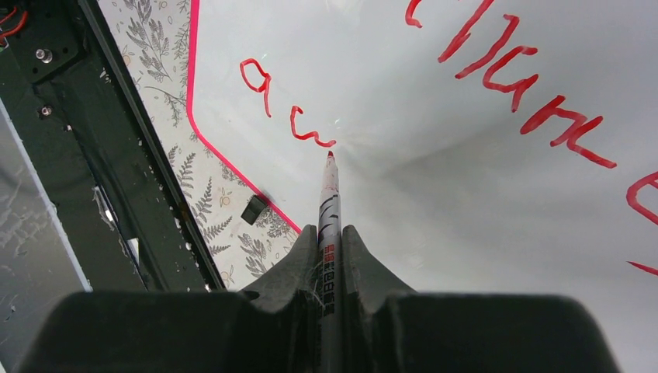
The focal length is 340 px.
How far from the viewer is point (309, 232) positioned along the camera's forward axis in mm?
126

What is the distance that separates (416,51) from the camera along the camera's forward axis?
0.155 m

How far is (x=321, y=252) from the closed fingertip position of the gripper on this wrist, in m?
0.040

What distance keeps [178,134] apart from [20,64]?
0.186 metres

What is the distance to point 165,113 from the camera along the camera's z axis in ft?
1.077

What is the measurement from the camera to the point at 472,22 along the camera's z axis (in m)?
0.136

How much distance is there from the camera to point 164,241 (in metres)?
0.334

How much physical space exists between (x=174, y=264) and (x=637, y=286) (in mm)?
349

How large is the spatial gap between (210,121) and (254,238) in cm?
11.6

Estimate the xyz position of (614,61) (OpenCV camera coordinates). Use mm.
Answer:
(101, -46, 119)

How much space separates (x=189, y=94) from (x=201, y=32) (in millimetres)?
65

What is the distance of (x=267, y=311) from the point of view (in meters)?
0.039

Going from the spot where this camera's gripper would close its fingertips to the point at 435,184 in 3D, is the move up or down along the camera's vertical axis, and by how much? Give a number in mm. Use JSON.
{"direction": "up", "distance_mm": 21}

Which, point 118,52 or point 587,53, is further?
point 118,52

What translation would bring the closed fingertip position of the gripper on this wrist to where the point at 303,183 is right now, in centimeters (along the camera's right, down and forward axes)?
(-2.1, -2.3, 10.0)

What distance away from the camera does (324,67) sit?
18.4 cm

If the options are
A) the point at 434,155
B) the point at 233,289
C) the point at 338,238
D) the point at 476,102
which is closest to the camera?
the point at 338,238

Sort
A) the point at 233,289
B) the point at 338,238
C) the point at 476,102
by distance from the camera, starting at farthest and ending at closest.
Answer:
the point at 233,289, the point at 476,102, the point at 338,238

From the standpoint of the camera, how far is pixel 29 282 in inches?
14.00

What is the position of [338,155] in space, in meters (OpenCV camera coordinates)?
(0.004, -0.022, 0.211)

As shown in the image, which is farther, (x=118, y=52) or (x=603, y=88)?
(x=118, y=52)

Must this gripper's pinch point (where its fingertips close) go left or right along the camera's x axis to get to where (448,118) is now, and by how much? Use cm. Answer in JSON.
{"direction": "right", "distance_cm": 5.7}

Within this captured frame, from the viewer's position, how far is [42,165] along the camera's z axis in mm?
347

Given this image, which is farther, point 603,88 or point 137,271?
point 137,271

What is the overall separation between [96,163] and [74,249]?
0.307 feet

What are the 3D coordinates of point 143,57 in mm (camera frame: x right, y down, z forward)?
(-186, -131, 329)

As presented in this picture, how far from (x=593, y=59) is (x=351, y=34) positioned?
10.1 cm
